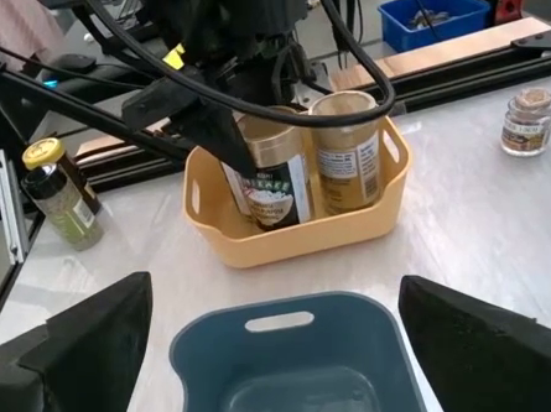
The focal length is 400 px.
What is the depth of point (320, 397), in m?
0.288
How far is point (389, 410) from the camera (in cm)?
26.3
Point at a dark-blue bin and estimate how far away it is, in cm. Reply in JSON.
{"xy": [464, 20], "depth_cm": 213.2}
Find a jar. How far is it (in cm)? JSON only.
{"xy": [528, 126], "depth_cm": 38.8}
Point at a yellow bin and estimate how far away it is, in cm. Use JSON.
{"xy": [248, 248], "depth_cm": 37.1}
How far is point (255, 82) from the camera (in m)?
0.345
